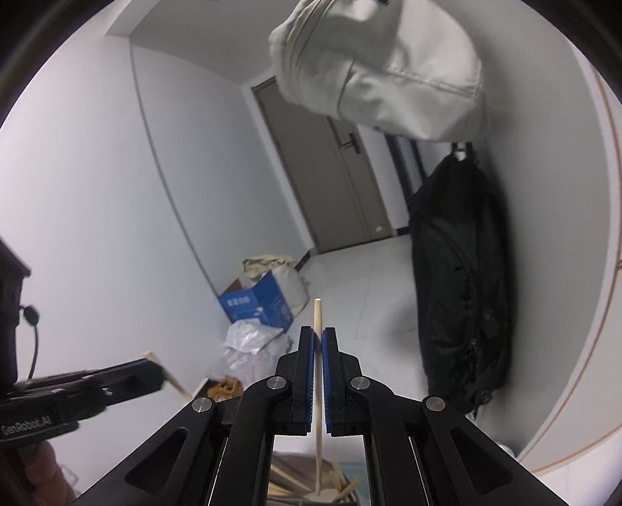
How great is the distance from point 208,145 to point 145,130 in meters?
0.552

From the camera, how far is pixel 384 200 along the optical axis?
7.266ft

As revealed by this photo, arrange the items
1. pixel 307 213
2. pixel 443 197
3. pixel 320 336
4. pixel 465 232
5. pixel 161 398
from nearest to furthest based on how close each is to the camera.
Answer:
1. pixel 320 336
2. pixel 465 232
3. pixel 443 197
4. pixel 161 398
5. pixel 307 213

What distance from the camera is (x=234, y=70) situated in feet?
6.413

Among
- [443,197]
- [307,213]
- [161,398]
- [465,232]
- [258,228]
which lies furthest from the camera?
[307,213]

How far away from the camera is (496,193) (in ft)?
0.775

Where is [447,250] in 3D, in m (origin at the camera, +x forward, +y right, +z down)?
(0.254, 0.161, -0.006)

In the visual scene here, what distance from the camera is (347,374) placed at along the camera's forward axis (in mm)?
84

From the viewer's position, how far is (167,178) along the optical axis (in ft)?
3.905

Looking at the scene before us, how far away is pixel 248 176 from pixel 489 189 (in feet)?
6.426

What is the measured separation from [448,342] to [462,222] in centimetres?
16.5

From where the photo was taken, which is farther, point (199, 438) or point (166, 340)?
point (166, 340)

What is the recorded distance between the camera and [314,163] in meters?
2.295

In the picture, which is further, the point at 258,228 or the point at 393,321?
the point at 258,228

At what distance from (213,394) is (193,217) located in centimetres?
99.6

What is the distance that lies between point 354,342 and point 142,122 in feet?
5.683

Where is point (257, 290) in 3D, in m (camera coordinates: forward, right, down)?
(1.279, -0.289, 0.198)

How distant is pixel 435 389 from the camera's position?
0.345 meters

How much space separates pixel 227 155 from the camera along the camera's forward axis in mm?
1741

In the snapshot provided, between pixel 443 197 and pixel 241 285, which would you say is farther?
pixel 241 285

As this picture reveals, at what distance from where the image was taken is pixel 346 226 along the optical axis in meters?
2.459

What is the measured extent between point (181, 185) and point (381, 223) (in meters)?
1.809

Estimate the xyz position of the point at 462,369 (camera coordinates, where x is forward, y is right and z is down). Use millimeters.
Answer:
(286, 233, 175)
